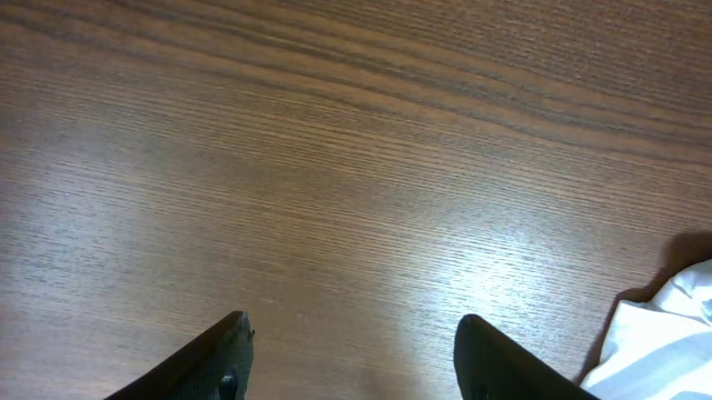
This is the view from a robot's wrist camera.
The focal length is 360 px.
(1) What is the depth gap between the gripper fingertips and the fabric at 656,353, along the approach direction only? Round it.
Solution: 10 centimeters forward.
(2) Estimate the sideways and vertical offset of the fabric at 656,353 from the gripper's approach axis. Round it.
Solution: The in-plane displacement from the gripper axis to the fabric at 656,353 amounts to 19 centimeters to the right and 11 centimeters down.
